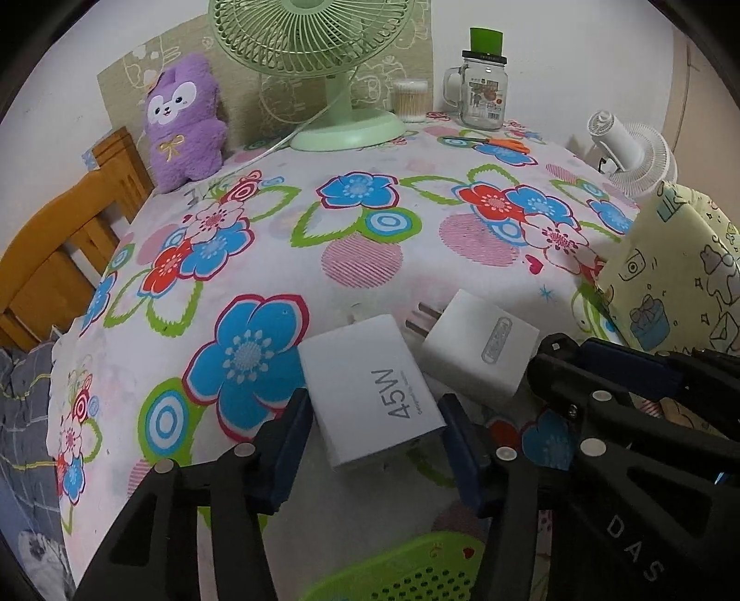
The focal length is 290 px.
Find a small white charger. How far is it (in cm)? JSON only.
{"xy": [479, 349], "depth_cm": 11.5}
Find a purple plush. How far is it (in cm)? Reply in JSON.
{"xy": [186, 134], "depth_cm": 26.6}
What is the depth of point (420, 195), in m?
0.23
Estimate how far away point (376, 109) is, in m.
0.38
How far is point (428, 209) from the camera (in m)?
0.22
